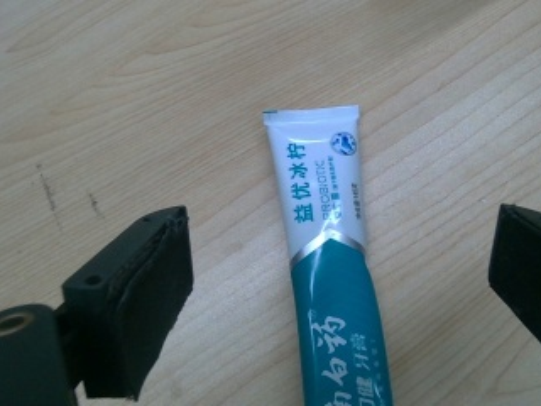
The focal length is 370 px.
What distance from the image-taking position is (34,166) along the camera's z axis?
21.0 cm

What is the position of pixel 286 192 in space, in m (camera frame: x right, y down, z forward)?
(0.007, -0.005, 0.160)

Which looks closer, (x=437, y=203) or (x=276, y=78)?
(x=437, y=203)

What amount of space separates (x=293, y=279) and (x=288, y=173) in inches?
1.83

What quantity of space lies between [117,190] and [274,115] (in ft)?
0.298

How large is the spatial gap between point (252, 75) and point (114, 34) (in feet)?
0.298

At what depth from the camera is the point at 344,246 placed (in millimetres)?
148

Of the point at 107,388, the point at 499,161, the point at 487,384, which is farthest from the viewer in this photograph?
the point at 499,161

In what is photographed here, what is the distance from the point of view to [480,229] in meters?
0.157

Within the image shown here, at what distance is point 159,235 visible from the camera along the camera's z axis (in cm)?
8.3

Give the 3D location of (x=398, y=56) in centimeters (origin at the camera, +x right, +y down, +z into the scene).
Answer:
(6.6, -7.6, 18.5)

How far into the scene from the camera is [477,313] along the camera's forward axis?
149 millimetres

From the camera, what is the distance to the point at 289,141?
16.9cm

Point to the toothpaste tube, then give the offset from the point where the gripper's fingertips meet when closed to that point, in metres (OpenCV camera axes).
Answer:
(327, 254), offset (0.004, 0.013, 0.035)

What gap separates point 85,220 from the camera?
0.196m

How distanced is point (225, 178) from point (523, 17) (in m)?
0.173

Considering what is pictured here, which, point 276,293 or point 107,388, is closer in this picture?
point 107,388

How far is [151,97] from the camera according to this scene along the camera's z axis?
8.16 inches
